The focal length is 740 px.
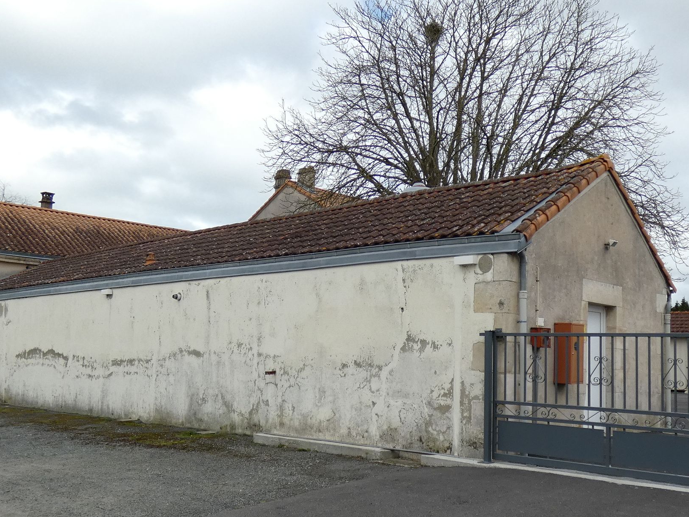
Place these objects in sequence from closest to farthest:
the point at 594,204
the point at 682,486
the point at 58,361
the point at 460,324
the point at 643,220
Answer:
the point at 682,486
the point at 460,324
the point at 594,204
the point at 58,361
the point at 643,220

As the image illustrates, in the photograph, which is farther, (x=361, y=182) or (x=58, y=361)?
(x=361, y=182)

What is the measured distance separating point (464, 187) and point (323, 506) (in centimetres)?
602

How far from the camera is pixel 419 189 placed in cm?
1246

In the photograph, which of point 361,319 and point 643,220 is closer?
point 361,319

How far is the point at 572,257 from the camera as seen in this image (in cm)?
965

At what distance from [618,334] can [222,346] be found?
6929 millimetres

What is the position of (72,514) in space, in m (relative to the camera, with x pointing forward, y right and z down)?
(6.74, -2.38, 2.27)

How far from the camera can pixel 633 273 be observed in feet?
37.6

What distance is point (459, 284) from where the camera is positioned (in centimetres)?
865

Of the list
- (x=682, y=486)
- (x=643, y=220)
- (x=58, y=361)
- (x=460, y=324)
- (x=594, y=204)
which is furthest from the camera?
(x=643, y=220)

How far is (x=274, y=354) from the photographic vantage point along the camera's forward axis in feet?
36.2

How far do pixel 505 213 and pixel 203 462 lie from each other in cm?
482

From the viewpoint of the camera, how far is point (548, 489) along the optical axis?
264 inches

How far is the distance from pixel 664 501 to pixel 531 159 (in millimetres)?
16239

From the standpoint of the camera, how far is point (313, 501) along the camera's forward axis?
681 centimetres

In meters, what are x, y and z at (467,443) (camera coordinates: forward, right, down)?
(8.37, 1.44, 2.16)

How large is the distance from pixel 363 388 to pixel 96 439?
4.56m

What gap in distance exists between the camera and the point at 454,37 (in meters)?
22.4

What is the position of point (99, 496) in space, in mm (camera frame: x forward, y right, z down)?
(7439, -2375, 2336)

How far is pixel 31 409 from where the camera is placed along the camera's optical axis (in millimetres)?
16846

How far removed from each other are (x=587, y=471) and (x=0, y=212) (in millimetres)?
23493

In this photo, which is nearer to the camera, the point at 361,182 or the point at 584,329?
the point at 584,329
